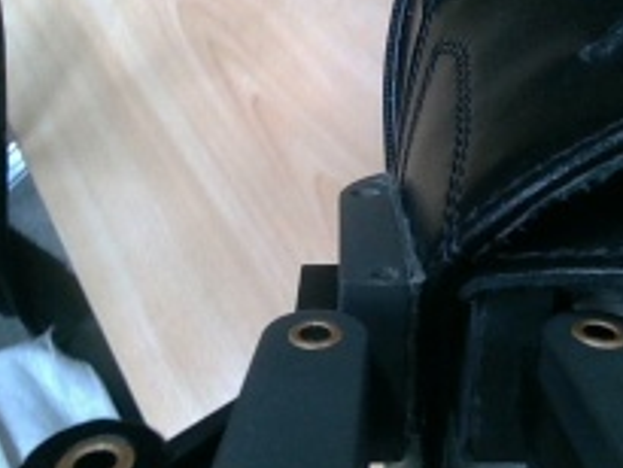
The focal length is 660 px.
In the actual world, the spot at (89,83) is how far from the spot at (302,168) (centimeters)? Roughly is fine. -> 16
In the actual world, the spot at (31,396) is how far from the spot at (499,320) (centimeters)? Roughly is fine. -> 34
In the actual world, the spot at (338,384) is how far from the spot at (262,183) (centimeters)? Roughly is fine. -> 25
whats closer to the camera the spot at (499,320) or the spot at (262,183) -> spot at (499,320)
